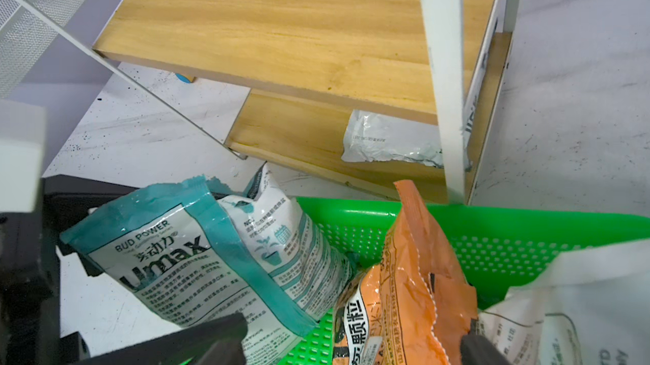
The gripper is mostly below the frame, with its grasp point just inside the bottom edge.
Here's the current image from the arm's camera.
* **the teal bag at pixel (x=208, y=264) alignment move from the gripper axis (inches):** 3.5 left, 2.6 down
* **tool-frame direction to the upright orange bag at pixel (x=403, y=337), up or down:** down
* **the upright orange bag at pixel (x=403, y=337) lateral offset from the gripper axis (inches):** 1.1 right
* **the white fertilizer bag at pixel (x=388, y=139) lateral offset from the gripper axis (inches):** 1.5 right
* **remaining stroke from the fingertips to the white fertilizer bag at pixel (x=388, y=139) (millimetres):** 236
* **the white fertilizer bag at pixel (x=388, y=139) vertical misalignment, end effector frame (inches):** 1.6 down
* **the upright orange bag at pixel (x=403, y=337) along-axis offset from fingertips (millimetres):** 60
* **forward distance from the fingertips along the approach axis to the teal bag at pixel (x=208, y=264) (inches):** 4.1
